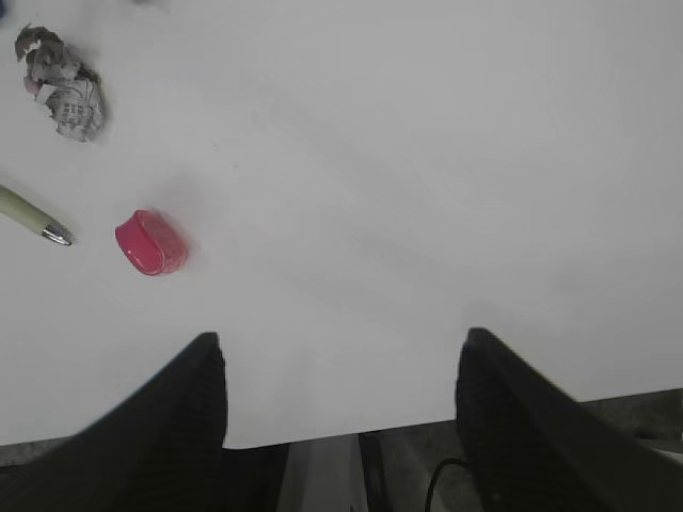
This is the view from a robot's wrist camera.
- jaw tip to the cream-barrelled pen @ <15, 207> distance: 28.2 cm
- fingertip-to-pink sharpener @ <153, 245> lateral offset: left 10.0 cm
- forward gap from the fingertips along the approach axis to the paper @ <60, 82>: 21.9 cm
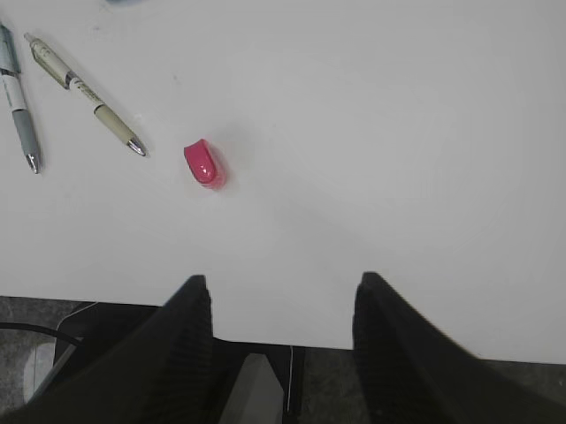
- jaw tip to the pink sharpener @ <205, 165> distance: 22.2 cm
